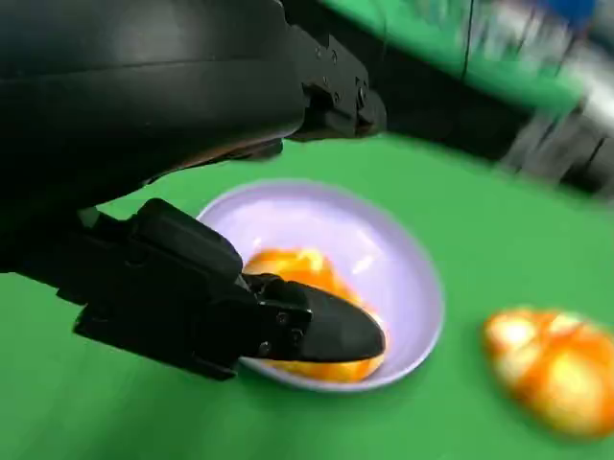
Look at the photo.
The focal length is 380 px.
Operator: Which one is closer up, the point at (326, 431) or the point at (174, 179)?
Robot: Going with the point at (326, 431).
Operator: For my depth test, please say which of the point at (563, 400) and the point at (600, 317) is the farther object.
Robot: The point at (600, 317) is further away.
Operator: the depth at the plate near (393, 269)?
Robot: 0.327 meters, roughly.
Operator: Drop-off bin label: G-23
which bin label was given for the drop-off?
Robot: The drop-off bin label is G-23.
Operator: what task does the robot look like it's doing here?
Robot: It seems to be moving orange-and-white items into or out of a round dish.
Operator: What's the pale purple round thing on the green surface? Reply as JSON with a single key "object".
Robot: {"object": "plate or shallow bowl"}
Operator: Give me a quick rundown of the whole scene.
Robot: A black gripper reaches in from the left over a green surface. Under it is a light purple round dish with an orange-and-white item in it, and a similar item sits on the surface to the right. The background is blurry, with a dark band and more green at the top right.
